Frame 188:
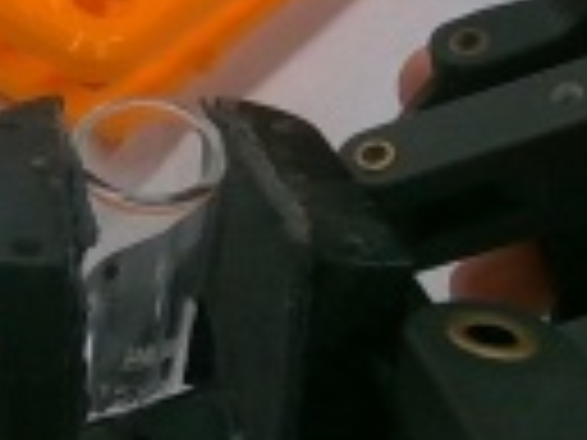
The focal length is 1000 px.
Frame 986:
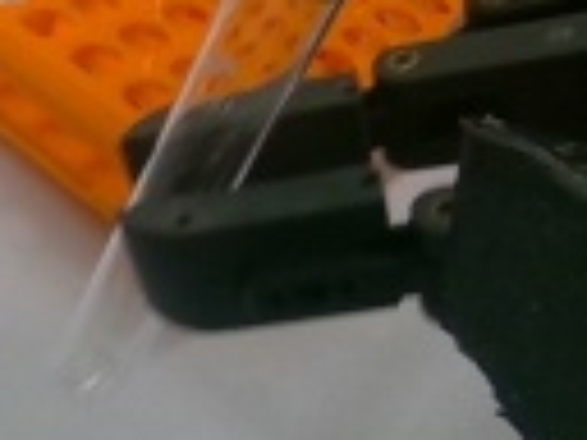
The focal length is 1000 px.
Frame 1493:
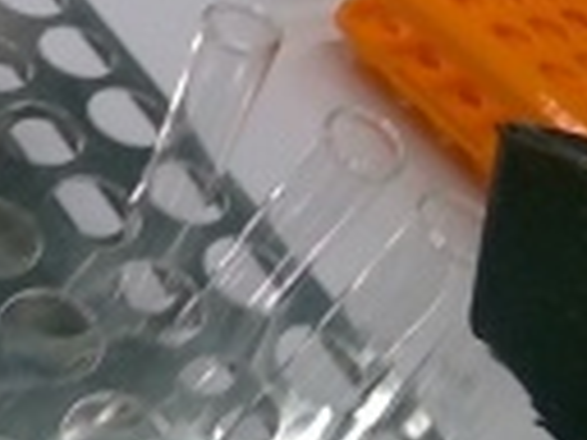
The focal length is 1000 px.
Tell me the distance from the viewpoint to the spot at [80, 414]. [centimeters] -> 16.2 cm.
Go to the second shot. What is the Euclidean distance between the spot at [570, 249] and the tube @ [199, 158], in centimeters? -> Roughly 7.0 cm.
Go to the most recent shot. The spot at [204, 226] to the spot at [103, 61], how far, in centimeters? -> Around 5.4 cm, point to point.
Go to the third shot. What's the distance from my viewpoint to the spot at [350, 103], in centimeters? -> Maybe 39.9 cm.
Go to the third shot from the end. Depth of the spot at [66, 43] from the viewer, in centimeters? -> Its depth is about 26.3 cm.
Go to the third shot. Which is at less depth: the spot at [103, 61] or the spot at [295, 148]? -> Going with the spot at [103, 61].
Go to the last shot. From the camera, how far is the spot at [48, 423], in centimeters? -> 15.8 cm from the camera.
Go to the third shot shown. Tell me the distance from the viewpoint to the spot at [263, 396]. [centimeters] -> Maybe 18.2 cm.
